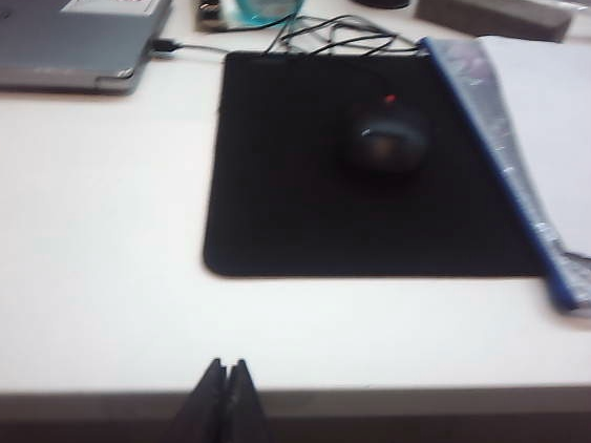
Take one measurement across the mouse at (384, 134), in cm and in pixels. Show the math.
Real size: about 5.5 cm
Opposite edges: (343, 134), (427, 134)
Size in pixels = 427 - 343 = 84 px
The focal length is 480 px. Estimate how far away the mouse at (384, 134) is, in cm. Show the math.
Depth = focal length * real size / size in pixels = 480 * 5.5 / 84 = 31.4 cm
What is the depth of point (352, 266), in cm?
26.1
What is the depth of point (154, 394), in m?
0.205
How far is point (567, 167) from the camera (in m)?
0.320
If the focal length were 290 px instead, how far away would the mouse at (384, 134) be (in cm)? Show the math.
Depth = focal length * real size / size in pixels = 290 * 5.5 / 84 = 19.0 cm
